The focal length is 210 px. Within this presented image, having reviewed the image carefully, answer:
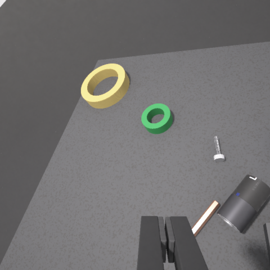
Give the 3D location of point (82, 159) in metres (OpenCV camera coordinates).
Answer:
(-0.099, 0.046, 0.397)

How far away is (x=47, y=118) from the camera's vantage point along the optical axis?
1.89 m

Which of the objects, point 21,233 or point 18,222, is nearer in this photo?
point 21,233

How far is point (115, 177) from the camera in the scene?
13.75 inches

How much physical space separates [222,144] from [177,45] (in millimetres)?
1620

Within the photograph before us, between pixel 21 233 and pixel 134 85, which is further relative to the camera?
pixel 134 85

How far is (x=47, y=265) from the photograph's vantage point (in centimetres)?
32.1

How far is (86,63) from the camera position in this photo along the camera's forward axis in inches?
82.43

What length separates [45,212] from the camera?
37.0cm

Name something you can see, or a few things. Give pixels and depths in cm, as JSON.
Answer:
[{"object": "battery", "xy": [244, 202], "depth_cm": 23.0}, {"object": "bolt", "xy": [218, 156], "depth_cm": 28.6}]

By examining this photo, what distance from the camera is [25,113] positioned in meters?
2.06

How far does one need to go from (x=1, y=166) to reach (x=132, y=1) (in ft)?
7.17

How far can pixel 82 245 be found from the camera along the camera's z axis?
0.31m

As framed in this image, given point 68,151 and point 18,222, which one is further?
point 18,222

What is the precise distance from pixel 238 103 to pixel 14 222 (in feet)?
5.38

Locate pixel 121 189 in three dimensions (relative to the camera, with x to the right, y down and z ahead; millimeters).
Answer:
(-21, 88, 335)

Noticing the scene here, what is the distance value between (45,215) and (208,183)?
0.922ft

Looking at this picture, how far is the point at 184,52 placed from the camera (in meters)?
0.43
